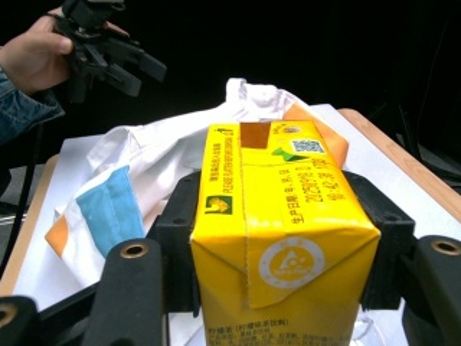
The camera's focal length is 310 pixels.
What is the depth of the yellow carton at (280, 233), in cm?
7.0
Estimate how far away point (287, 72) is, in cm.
127.1
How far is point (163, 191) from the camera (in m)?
0.381
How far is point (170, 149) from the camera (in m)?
0.386
